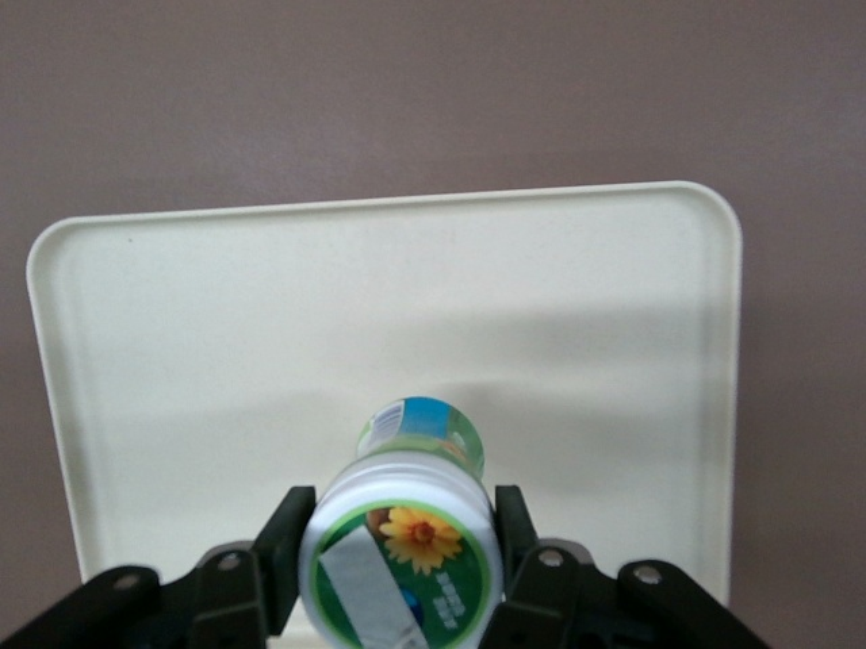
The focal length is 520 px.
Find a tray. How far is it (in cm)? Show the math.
Position in the image: (223, 348)
Edge pixels: (45, 368), (734, 392)
Apparent size = √((734 − 45)² + (392 − 368)²) = 689 px
Real size ≈ 38.9 cm
Depth = focal length × real size ÷ apparent size = 520 × 38.9 ÷ 689 = 29.4 cm
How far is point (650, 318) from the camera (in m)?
0.285
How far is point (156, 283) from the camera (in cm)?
29.1
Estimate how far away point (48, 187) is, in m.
0.286
